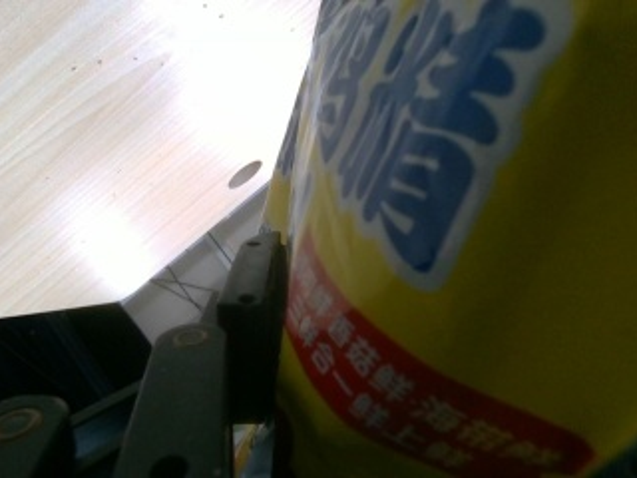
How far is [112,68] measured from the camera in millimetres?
234

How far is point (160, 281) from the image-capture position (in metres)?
1.665

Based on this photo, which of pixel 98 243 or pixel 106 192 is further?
pixel 98 243

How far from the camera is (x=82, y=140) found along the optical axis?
267mm

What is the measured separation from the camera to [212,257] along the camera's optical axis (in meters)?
1.717

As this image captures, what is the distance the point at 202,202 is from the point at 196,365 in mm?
445

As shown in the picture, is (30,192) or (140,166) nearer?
(30,192)

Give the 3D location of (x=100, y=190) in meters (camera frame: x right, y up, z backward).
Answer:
(-0.168, 0.038, -0.328)

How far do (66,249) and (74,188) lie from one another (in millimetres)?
94

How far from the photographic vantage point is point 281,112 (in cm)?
43.6

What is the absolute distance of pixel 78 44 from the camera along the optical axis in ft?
0.678

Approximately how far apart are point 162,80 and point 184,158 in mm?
111

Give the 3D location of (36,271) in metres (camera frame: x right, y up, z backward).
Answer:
(-0.244, -0.029, -0.366)

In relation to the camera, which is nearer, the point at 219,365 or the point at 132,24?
the point at 219,365

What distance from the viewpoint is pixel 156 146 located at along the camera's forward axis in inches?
13.05

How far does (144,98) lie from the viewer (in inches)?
10.81

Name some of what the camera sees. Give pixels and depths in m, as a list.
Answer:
- table (34, 150): 0.246 m
- yellow pouch (500, 247): 0.049 m
